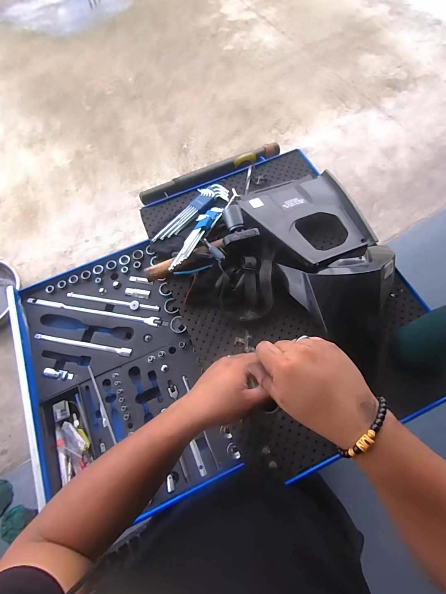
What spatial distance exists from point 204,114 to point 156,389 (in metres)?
2.425

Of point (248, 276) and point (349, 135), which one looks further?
point (349, 135)

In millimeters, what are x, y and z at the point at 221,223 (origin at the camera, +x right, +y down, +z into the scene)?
(-4, -175, 661)

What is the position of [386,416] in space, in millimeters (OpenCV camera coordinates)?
(154, 112, 262)

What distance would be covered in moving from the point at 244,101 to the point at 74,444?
2.681 m

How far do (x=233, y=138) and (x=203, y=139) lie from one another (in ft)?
0.783

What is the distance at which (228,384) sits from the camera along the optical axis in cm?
35.7

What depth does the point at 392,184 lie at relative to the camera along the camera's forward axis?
190.5cm

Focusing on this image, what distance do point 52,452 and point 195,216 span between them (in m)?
0.607

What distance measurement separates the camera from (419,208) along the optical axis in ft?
5.976

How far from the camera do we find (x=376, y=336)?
527mm

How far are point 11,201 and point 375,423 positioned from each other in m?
2.625

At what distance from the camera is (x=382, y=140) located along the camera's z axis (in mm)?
2091

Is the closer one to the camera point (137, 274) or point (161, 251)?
point (161, 251)

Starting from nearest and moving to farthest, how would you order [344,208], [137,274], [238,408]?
[238,408]
[344,208]
[137,274]

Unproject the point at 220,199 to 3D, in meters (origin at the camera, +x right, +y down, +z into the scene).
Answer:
(-0.006, -0.250, 0.716)

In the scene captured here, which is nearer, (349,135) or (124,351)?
(124,351)

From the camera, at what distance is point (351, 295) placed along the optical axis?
591 millimetres

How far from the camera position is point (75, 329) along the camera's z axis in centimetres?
69.2

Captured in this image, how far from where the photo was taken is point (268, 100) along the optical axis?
91.54 inches

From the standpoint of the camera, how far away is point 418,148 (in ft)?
6.829

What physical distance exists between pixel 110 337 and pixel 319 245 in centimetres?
54.5

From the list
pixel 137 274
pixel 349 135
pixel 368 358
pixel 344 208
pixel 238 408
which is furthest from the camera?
pixel 349 135
